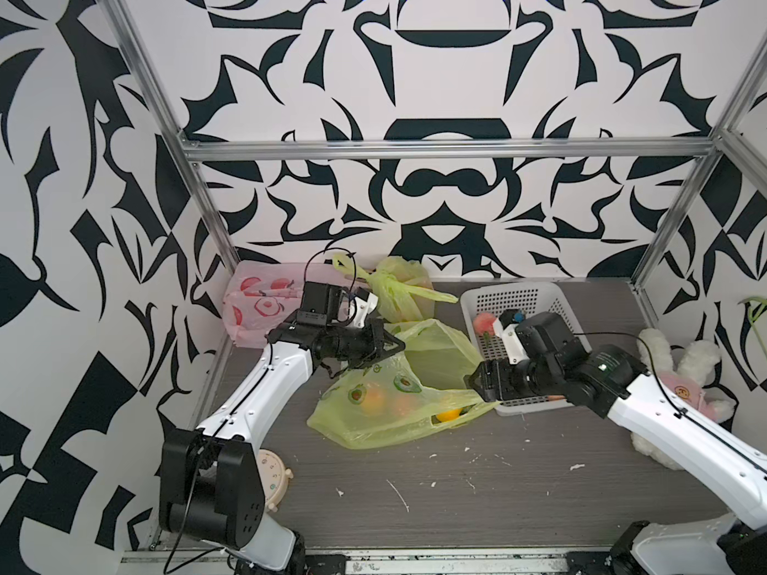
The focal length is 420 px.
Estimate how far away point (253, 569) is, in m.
0.644
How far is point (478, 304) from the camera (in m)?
1.085
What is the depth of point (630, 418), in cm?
49.5
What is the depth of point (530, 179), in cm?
102.8
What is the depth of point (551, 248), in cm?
119.7
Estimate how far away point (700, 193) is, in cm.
101.7
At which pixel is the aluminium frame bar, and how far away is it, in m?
(380, 149), 0.959 m
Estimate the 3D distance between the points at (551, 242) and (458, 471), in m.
0.685
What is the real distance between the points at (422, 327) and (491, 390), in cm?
22.4
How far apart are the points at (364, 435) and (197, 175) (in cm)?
72.5
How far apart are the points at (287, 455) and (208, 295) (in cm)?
49.2
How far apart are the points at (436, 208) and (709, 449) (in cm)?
82.6
